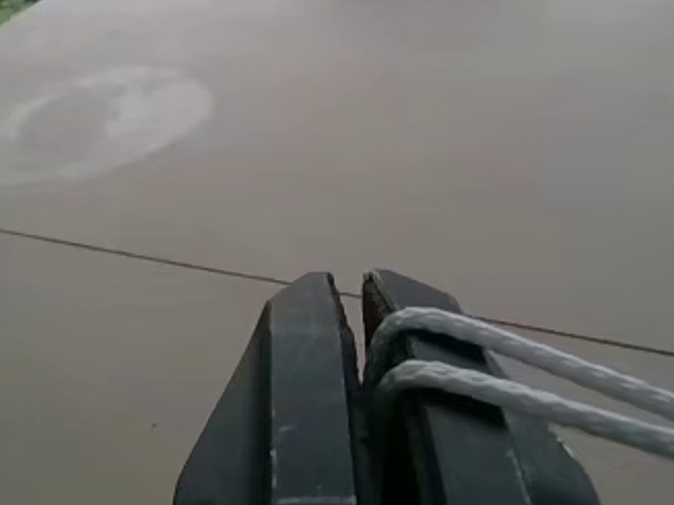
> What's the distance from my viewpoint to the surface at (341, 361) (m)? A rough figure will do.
0.07 metres
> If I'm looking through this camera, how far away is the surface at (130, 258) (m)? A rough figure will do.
0.27 metres
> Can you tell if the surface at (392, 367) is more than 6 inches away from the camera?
nope
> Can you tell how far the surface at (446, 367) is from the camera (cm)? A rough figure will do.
7 centimetres
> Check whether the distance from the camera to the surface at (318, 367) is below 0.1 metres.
yep
